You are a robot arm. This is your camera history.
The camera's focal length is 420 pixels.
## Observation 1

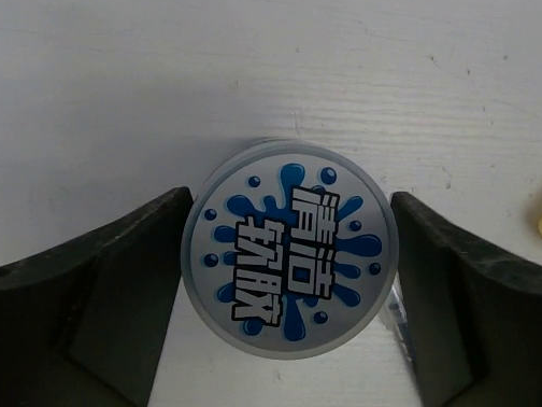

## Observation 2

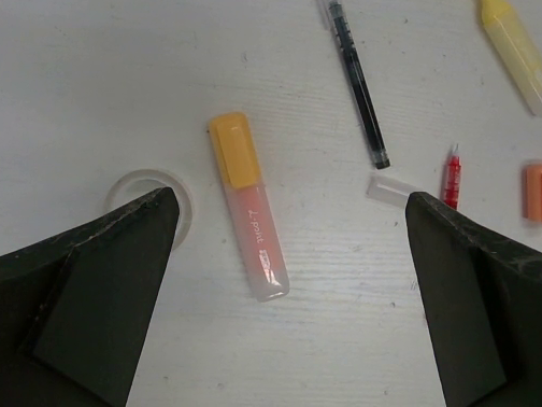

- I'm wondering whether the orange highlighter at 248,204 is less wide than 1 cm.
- no
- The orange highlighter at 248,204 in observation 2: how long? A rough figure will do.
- 12 cm
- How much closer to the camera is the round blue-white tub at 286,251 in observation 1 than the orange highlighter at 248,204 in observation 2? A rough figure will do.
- 14 cm
